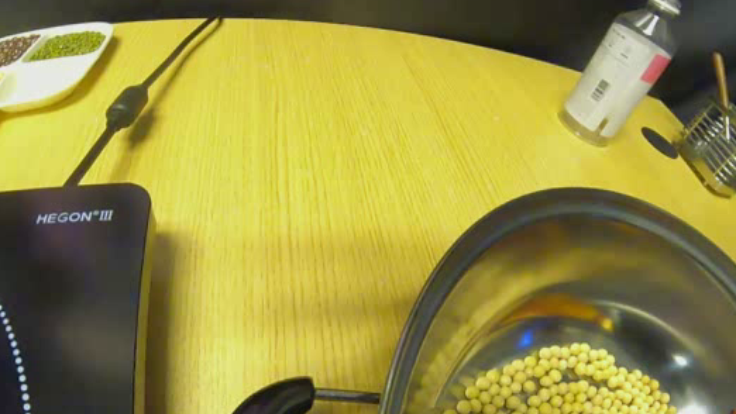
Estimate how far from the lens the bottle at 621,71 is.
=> The depth is 323 millimeters.
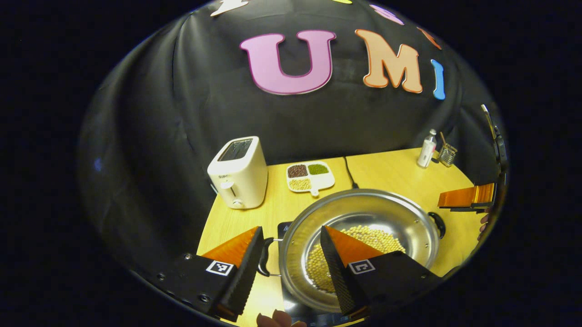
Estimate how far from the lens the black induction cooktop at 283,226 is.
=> The depth is 297 millimeters.
